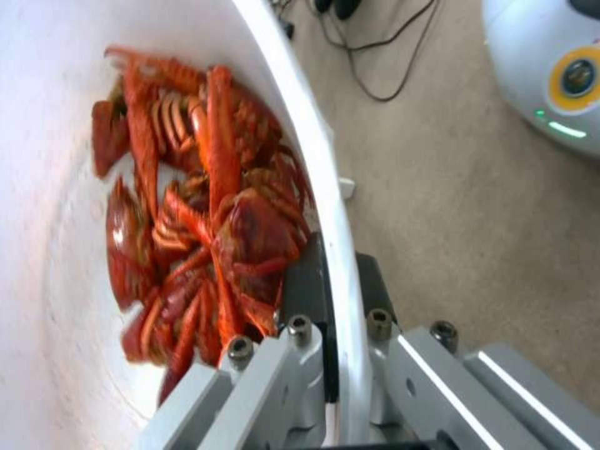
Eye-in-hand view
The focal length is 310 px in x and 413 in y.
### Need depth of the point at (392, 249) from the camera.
1037 mm

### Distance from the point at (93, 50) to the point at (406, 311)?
977 mm

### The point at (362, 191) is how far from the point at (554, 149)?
551 mm

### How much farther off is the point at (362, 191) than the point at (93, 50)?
957 mm

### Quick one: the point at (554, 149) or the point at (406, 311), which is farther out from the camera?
the point at (406, 311)

